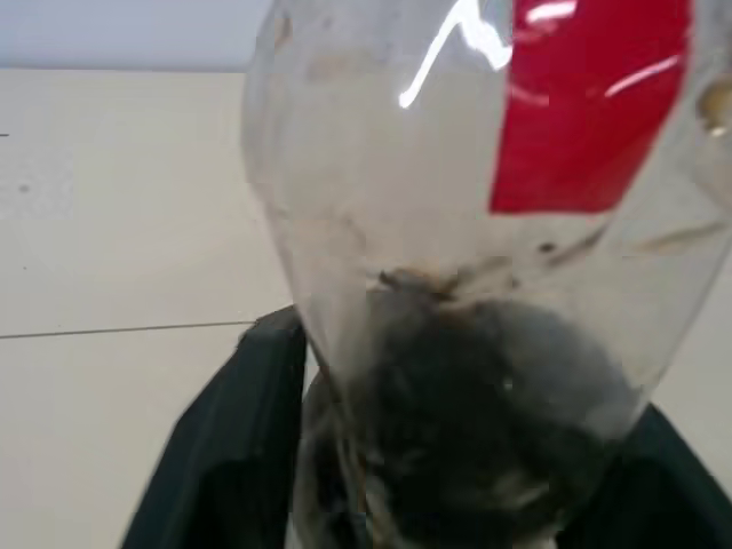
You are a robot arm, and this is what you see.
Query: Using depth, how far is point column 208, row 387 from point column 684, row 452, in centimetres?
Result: 7.6 cm
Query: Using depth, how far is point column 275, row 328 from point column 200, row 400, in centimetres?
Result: 1.7 cm
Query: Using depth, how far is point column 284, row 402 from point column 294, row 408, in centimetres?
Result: 0.8 cm
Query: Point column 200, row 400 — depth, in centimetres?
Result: I'd say 6.8 cm.
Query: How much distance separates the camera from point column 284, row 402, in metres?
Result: It's 0.072 m away.
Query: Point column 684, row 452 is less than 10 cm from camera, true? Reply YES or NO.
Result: YES
